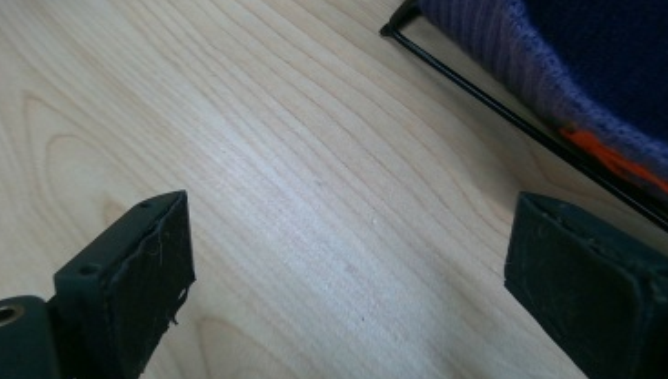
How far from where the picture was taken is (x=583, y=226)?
0.249ft

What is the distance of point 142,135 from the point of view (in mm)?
154

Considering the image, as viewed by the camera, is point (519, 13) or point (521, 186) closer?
point (519, 13)

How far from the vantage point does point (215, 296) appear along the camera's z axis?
126 millimetres

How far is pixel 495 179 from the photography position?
144 mm

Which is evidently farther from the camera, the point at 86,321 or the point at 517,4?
the point at 517,4

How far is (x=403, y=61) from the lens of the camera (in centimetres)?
17.0

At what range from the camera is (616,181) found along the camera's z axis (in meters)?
0.140

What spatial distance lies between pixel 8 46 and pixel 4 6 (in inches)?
1.24

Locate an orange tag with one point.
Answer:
(610, 161)

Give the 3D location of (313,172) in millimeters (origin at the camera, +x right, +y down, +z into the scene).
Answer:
(-8, -6, 146)

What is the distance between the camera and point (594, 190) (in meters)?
0.141

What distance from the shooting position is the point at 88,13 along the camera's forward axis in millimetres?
187

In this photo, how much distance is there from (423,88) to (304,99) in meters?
0.048

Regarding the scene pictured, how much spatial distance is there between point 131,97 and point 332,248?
108mm

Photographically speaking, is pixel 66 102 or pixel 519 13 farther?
pixel 66 102

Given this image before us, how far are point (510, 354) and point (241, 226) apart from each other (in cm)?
9.3

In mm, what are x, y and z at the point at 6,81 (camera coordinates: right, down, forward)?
(-147, -48, 168)
